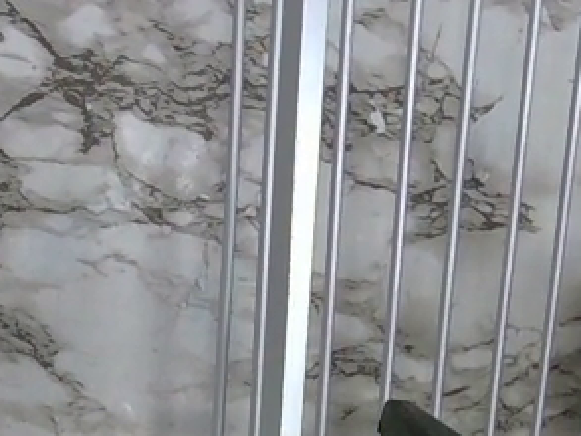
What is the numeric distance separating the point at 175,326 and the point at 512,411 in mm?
165

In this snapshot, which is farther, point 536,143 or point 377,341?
point 536,143

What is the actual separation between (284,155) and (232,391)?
0.407 feet

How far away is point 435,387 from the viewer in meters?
0.32

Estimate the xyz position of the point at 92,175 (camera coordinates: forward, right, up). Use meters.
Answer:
(0.252, -0.065, 0.014)

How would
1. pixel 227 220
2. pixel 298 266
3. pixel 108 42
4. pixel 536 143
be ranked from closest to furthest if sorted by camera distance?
pixel 298 266 → pixel 108 42 → pixel 227 220 → pixel 536 143

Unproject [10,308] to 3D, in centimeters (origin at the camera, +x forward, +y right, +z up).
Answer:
(24.1, -9.0, -2.9)

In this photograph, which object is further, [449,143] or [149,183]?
[449,143]

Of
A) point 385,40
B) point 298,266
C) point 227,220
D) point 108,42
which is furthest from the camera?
point 385,40

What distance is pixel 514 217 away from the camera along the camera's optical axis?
33.3 centimetres

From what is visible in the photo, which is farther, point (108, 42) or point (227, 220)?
point (227, 220)

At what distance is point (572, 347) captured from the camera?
0.36 m

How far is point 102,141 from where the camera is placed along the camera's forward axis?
9.94 inches

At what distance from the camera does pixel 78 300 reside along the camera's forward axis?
0.826ft

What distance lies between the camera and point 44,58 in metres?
0.24

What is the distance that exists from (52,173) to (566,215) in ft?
0.72

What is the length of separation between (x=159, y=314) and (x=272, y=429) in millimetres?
94

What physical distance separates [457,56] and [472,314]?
0.10 metres

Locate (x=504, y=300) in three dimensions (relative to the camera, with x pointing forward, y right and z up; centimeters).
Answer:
(33.5, 9.0, -3.5)

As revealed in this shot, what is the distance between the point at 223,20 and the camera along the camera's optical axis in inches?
10.61

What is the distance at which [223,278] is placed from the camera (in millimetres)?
275

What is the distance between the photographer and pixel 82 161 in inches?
9.83

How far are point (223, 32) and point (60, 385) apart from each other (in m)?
0.13
